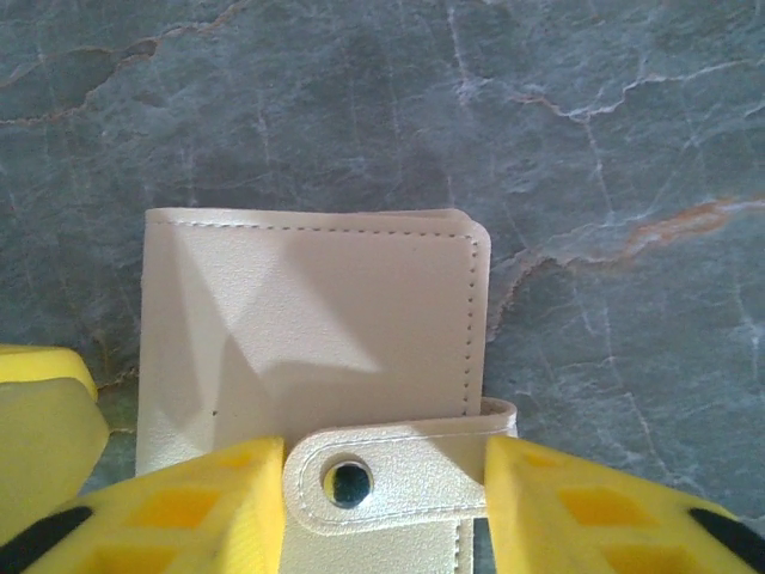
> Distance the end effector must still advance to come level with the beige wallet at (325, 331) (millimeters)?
8 millimeters ahead.
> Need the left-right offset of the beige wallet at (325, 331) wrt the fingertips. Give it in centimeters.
1.2 centimeters to the left, roughly.
